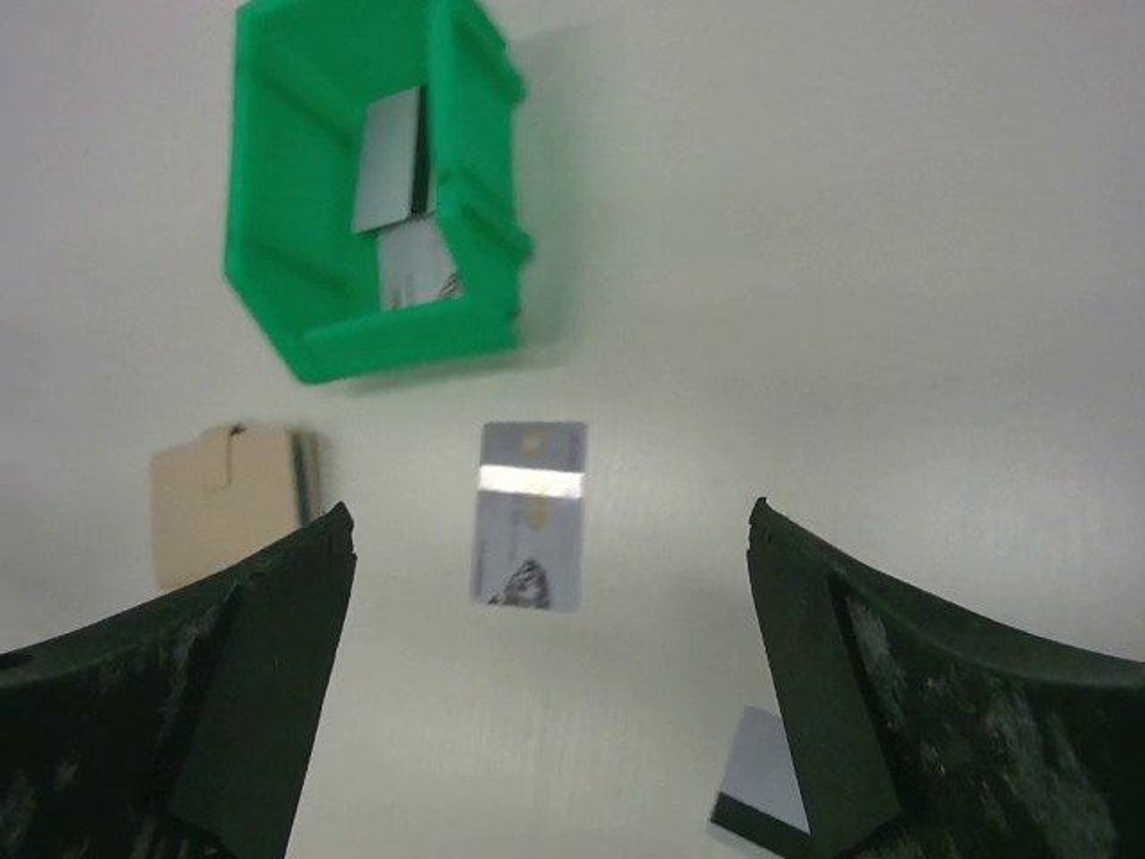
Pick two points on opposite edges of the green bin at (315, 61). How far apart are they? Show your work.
Physical size ~ 13.0 cm
Edges: (231, 191), (514, 191)
Apparent size = 514 - 231 = 283 px
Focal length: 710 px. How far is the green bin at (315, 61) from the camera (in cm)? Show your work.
Distance from the camera = focal length * physical size / apparent size = 710 * 13.0 / 283 = 32.6 cm
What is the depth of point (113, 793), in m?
0.071
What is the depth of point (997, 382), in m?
0.262
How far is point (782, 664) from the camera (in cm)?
12.4
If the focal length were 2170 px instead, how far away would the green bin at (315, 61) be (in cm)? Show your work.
Distance from the camera = focal length * physical size / apparent size = 2170 * 13.0 / 283 = 99.7 cm
